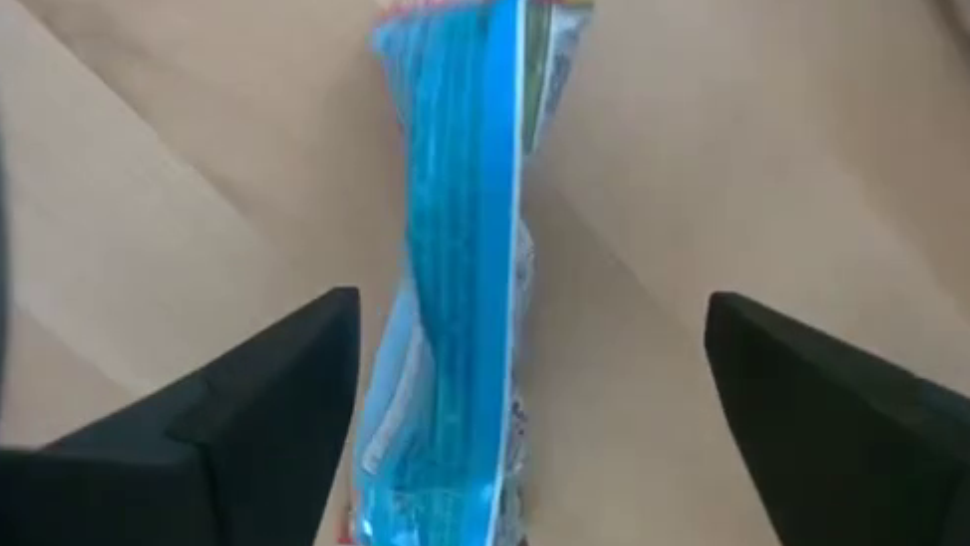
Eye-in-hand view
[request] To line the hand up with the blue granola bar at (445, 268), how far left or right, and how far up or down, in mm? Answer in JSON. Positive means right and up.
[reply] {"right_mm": -15, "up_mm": 14}
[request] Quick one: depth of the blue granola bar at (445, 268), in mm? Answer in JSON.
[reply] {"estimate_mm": 101}
